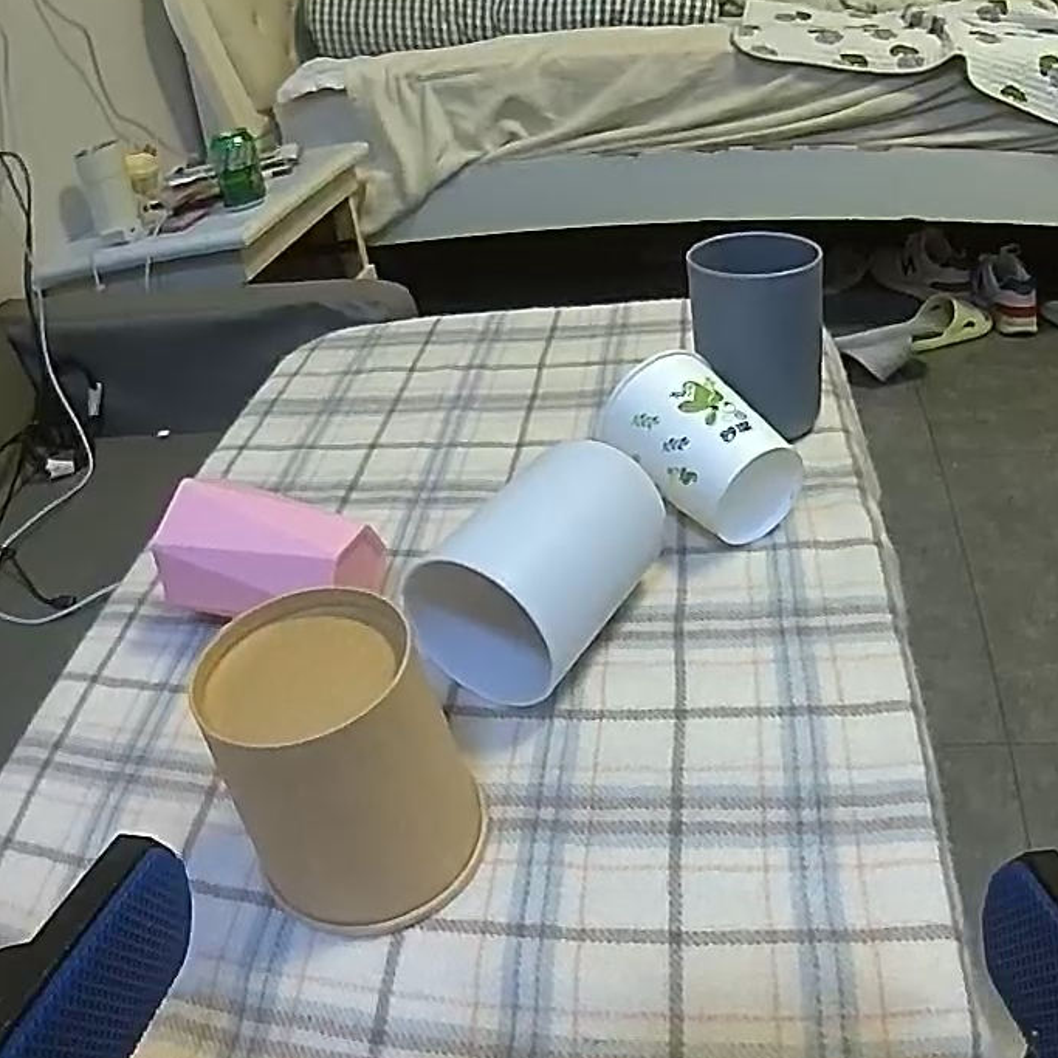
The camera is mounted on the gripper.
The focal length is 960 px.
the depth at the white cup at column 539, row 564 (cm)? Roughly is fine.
35 centimetres.
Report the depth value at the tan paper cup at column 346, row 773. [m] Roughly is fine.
0.27 metres.
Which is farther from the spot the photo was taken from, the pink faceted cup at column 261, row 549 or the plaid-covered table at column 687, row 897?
The pink faceted cup.
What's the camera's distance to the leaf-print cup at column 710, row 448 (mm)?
421 millimetres.
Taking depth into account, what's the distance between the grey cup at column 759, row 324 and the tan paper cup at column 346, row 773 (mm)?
310 millimetres.
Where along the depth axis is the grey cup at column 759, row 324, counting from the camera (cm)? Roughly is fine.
46 centimetres.
